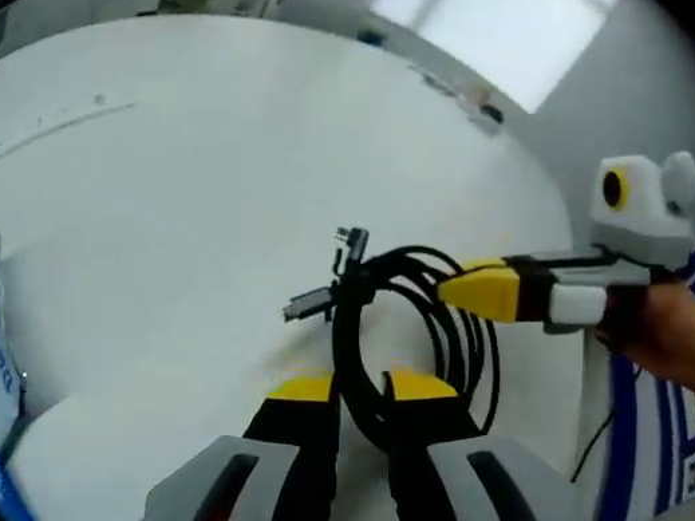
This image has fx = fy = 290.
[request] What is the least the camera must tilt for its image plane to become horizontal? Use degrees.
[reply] 45 deg.
